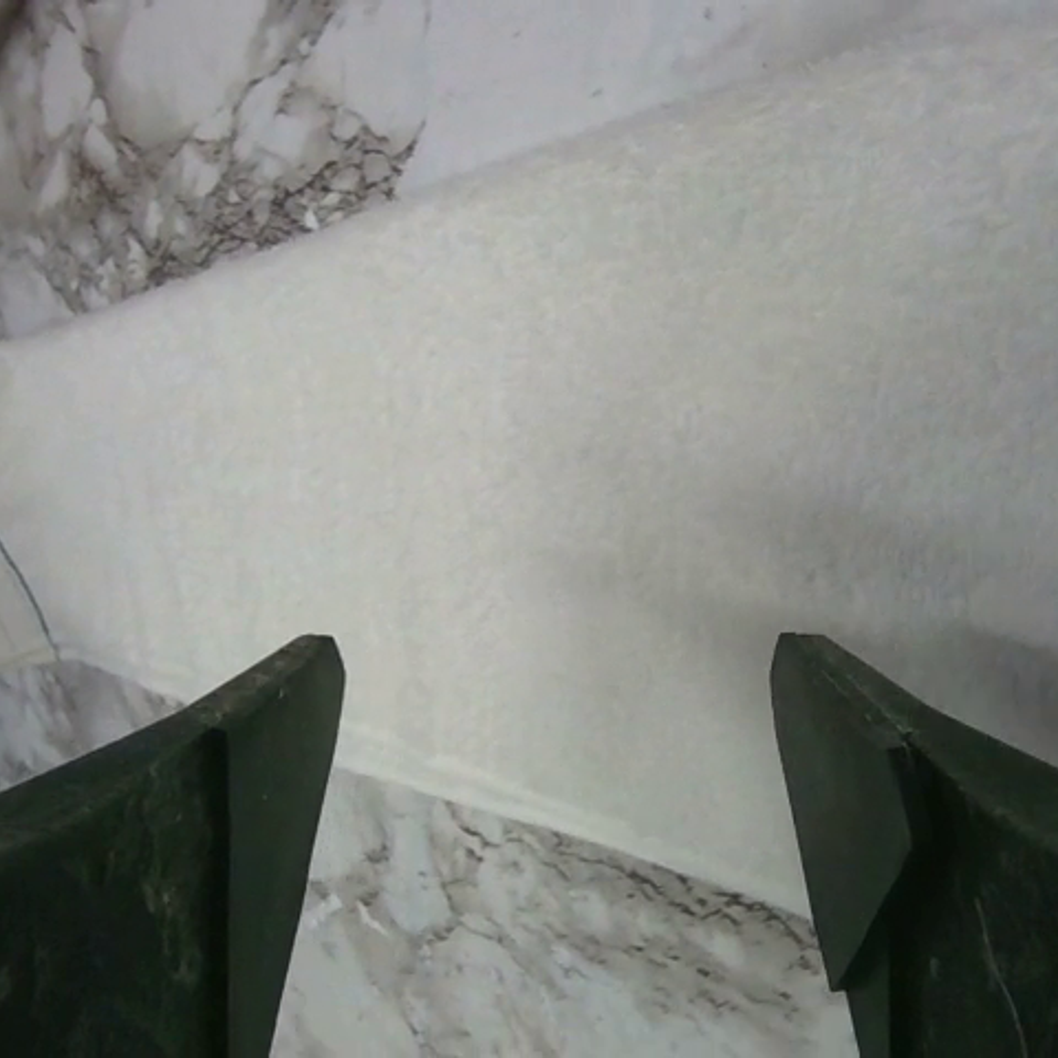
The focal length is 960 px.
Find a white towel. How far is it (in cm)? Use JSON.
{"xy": [768, 369], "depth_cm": 17.0}
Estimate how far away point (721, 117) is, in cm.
16.5
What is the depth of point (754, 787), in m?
0.189
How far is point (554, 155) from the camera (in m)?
0.198
